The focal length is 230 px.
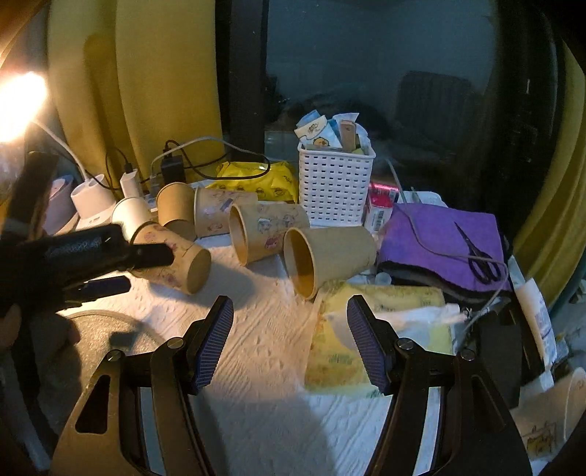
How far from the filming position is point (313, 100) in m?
0.365

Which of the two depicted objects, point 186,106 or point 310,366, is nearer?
point 310,366

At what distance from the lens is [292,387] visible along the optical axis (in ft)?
0.535

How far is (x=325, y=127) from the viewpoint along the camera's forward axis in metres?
0.277

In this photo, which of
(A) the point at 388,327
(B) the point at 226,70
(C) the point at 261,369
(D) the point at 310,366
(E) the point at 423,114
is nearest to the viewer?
(A) the point at 388,327

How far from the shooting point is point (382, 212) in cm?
29.4

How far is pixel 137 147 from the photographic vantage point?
304 millimetres

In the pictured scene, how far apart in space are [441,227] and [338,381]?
0.846 ft

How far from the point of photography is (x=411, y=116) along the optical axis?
426 millimetres

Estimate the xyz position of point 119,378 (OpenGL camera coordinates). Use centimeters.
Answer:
(-5.8, -4.7, -4.9)

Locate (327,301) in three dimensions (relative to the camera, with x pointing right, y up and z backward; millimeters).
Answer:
(31, -52, -183)

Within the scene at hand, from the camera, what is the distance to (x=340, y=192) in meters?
0.298

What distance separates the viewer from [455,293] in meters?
0.208

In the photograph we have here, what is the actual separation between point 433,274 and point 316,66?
38.8 cm

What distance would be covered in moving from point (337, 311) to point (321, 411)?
89 millimetres

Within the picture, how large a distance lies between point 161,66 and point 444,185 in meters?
0.783

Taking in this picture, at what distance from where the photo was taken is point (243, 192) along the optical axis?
30.2cm

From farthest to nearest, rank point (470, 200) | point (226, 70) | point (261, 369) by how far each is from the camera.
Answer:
point (470, 200) > point (226, 70) > point (261, 369)

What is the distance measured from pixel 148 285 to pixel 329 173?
0.900 feet

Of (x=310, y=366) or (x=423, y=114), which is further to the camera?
(x=423, y=114)

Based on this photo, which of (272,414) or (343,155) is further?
(343,155)

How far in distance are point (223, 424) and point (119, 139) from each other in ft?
1.492

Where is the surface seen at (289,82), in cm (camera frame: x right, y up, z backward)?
(-0.1, 28.1, -33.5)
